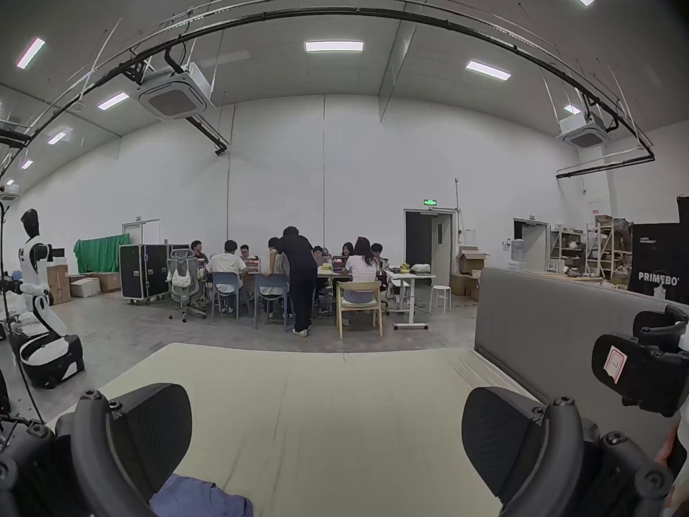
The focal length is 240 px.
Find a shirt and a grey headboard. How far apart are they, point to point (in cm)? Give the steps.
Shirt: at (296, 247), depth ≈ 306.3 cm
Grey headboard: at (539, 328), depth ≈ 76.3 cm
Gap in the image plane ≈ 141.5 cm
Depth gap = 306.3 - 76.3 = 230.0 cm
Total distance = sqrt(gap in the image plane^2 + depth gap^2) = sqrt(141.5^2 + 230.0^2) = 270.0 cm
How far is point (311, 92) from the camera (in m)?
5.53
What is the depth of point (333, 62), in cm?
428.4
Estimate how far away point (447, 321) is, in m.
3.48
